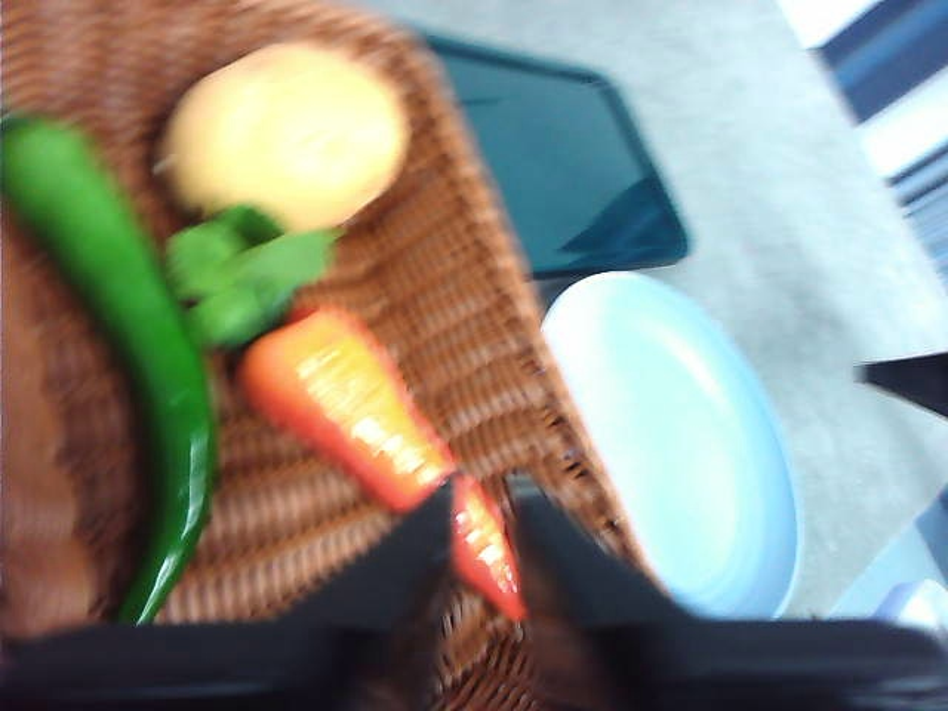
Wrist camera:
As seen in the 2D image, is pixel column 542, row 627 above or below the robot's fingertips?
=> Below.
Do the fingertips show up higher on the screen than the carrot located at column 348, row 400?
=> No.
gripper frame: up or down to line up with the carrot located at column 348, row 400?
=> Down.
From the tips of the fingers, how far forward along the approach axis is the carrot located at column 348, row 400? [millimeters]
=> 104 millimeters.
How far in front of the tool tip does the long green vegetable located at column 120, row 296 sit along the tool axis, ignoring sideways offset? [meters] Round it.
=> 0.09 meters.
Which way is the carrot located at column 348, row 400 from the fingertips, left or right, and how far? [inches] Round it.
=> Left by 2 inches.
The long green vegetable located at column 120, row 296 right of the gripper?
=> No.
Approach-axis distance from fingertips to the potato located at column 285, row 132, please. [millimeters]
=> 133 millimeters.
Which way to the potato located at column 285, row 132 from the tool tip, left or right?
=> Left.
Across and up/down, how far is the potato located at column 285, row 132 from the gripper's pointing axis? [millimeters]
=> Left by 68 millimeters, up by 62 millimeters.
